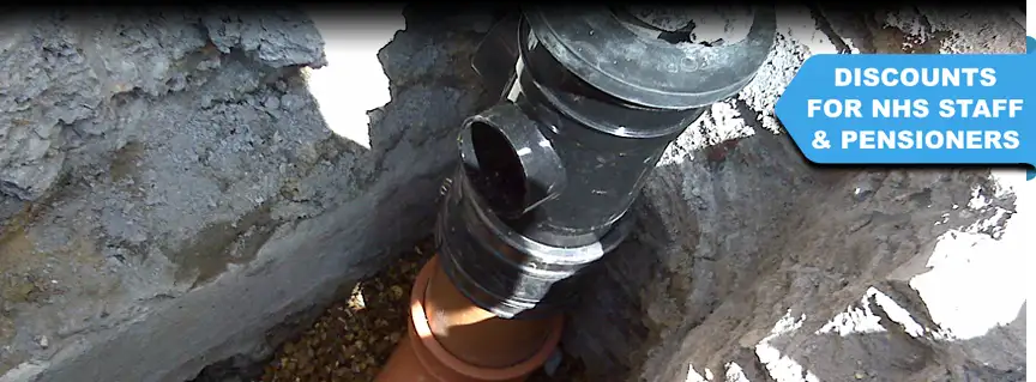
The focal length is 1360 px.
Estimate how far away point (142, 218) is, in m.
2.20
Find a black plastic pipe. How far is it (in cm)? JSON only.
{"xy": [571, 147], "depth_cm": 186.8}
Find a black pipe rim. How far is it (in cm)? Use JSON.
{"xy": [666, 62], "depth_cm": 173.3}
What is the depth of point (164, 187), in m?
2.19
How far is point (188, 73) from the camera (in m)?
2.07
